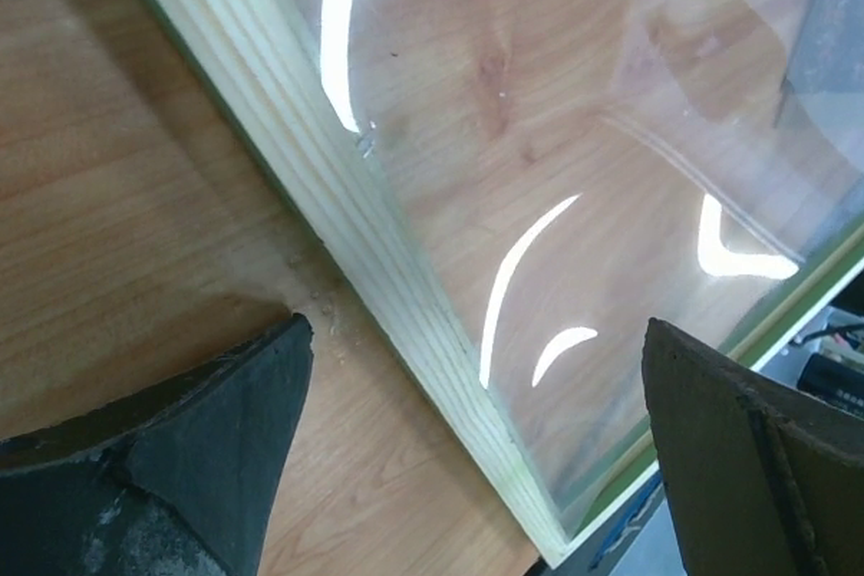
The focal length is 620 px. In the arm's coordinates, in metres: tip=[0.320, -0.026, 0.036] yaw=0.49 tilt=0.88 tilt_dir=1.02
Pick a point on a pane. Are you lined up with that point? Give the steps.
Pane: pixel (627, 79)
Going straight down, the gripper lands at: (403, 291)
Error right in the picture ≈ 0.116 m
Error up in the picture ≈ 0.037 m
Picture right, in the arm's axes = (cos(yaw), sin(yaw)) = (cos(0.49), sin(0.49)) = (0.882, 0.471)
Picture up, in the arm's axes = (-sin(yaw), cos(yaw)) = (-0.471, 0.882)
Move = error right × picture right + error up × picture up = 0.116 × (0.882, 0.471) + 0.037 × (-0.471, 0.882) = (0.085, 0.087) m
Target = tip + move = (0.320, -0.026) + (0.085, 0.087) = (0.405, 0.061) m
Distance to move = √(0.085² + 0.087²) = 0.122 m
Lined up (within 0.02 m)? 0.122 ≥ 0.02, so no
